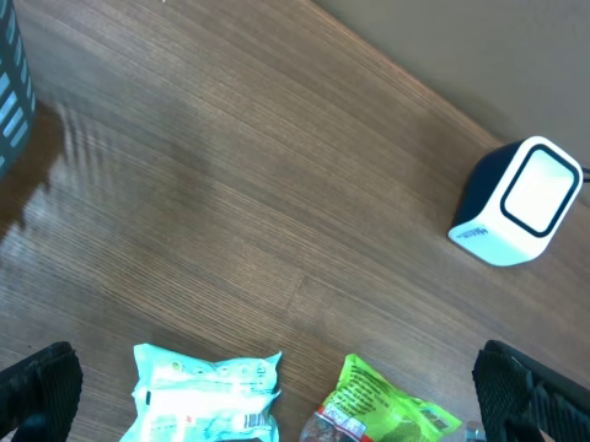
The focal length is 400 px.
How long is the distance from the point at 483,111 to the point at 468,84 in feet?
0.149

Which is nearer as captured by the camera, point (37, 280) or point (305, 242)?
point (37, 280)

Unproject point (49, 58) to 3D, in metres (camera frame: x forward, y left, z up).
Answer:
(0.344, 0.218, 0.145)

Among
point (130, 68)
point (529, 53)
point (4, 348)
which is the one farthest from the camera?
point (529, 53)

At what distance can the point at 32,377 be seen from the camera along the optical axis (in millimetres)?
76

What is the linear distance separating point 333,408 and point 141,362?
0.167m

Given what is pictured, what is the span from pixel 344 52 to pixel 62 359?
447 millimetres

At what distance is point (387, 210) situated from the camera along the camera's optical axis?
441 millimetres

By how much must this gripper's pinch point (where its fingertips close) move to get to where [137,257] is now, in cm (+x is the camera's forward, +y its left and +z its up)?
(24.7, 13.3, 0.2)

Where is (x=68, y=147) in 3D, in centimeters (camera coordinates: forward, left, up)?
(33.7, 19.7, 6.3)

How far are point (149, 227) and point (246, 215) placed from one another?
0.090 meters

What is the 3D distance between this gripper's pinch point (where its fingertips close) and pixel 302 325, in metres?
0.297

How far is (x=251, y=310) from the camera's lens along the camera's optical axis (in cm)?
36.9

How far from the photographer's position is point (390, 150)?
0.455 meters

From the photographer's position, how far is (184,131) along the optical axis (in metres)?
0.376

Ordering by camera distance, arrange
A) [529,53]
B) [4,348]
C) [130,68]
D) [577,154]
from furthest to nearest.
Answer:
1. [577,154]
2. [529,53]
3. [130,68]
4. [4,348]

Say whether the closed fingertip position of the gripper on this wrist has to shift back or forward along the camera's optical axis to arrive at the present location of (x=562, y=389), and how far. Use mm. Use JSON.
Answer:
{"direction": "back", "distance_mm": 24}

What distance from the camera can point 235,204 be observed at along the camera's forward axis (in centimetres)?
38.1

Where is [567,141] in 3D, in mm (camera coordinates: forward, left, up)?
(483, -324, 94)

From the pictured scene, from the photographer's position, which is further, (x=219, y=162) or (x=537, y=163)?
(x=537, y=163)

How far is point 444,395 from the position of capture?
0.425m

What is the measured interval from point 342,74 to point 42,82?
0.299 m

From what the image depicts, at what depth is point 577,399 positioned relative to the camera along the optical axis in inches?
2.67

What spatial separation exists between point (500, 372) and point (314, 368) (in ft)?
1.031

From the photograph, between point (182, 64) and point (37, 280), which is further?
point (182, 64)

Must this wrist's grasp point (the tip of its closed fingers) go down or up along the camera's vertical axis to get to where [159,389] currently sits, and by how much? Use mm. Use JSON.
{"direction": "down", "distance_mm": 95}

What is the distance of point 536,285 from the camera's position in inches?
19.61
